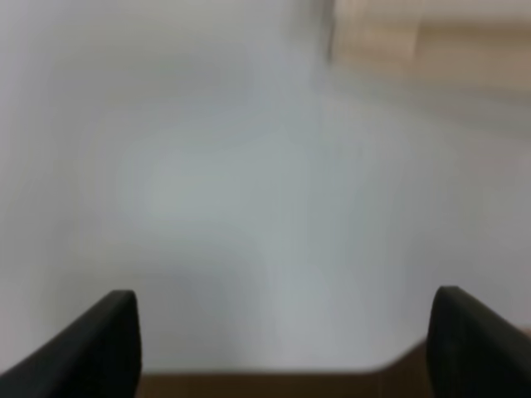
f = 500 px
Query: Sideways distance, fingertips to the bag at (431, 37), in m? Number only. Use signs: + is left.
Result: -0.103
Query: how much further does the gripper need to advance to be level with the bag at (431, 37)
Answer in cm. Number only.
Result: 24.2
